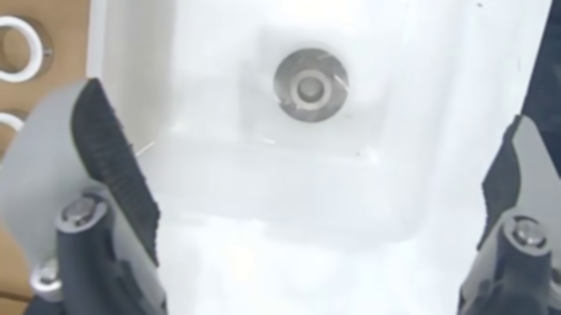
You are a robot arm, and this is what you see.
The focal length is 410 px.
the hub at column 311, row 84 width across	0.06 meters.
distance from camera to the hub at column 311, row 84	0.29 meters.
